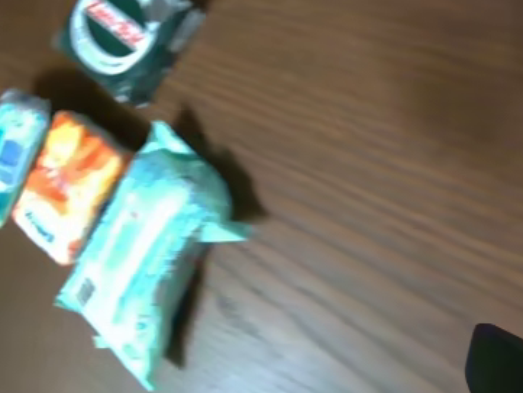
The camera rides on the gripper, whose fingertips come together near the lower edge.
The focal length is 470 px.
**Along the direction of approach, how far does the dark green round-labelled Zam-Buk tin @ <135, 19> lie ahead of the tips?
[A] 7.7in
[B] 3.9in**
A

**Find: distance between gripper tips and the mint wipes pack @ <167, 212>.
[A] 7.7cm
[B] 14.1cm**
B

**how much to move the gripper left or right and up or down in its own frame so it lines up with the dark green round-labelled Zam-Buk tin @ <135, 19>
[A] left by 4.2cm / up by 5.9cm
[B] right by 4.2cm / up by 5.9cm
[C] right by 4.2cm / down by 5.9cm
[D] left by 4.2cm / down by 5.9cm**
A

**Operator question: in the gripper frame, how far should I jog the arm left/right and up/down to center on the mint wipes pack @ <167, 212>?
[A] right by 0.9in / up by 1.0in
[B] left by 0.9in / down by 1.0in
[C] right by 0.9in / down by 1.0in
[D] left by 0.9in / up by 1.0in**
B

